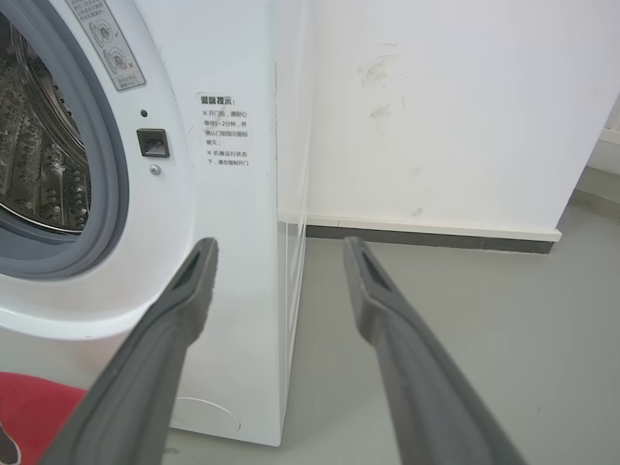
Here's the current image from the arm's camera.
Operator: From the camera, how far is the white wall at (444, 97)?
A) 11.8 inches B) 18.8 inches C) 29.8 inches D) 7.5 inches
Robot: C
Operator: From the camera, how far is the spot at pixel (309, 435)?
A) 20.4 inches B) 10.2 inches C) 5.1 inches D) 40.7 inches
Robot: A
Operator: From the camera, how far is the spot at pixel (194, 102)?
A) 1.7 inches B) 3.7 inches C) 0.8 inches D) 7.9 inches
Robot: D
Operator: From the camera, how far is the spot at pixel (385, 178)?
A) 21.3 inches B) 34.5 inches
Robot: B
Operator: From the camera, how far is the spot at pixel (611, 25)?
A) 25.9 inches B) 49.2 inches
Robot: A
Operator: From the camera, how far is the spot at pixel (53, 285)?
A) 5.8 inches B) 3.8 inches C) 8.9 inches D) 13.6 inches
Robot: D
